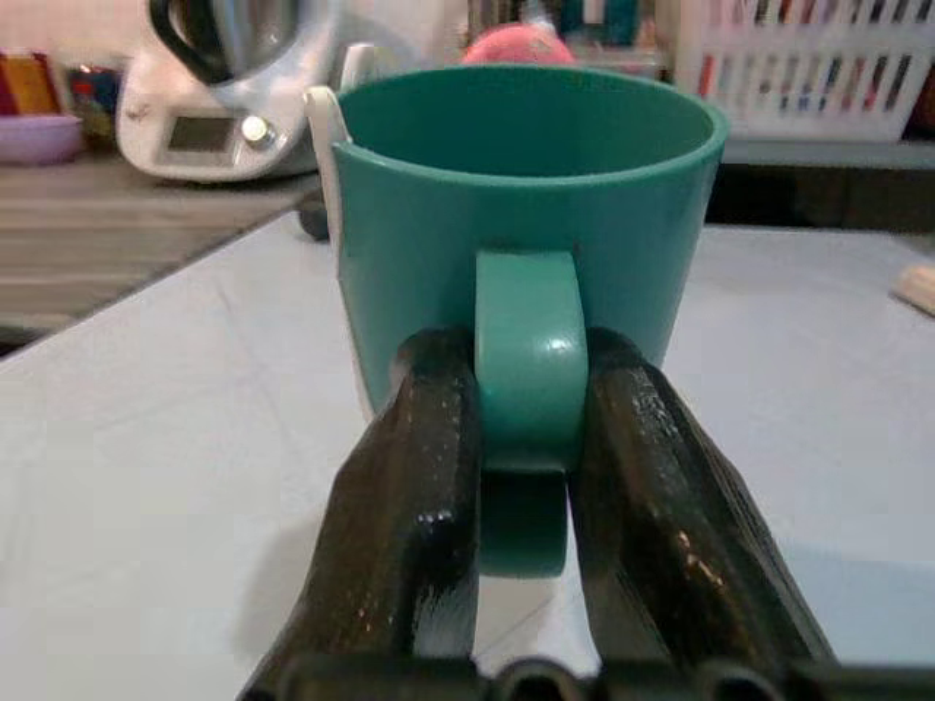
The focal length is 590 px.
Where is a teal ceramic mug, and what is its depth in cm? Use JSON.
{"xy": [520, 205], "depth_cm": 8.6}
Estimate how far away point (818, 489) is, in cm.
25.4
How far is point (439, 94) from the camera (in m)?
0.153
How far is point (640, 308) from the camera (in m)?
0.106
